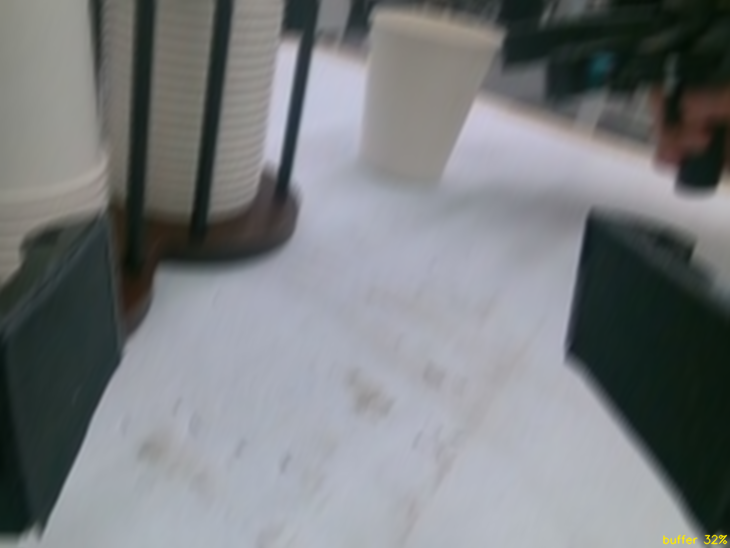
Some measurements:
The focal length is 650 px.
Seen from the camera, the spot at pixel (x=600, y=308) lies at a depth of 10.4 centimetres.
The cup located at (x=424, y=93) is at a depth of 36.3 centimetres.
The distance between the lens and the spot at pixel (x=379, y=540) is 18.0 centimetres.
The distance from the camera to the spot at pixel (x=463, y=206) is 38.7 centimetres.
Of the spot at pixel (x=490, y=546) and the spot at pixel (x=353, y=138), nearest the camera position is the spot at pixel (x=490, y=546).
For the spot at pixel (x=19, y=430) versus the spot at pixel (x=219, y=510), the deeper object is the spot at pixel (x=219, y=510).
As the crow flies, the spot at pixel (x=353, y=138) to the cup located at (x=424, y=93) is 9.4 centimetres.
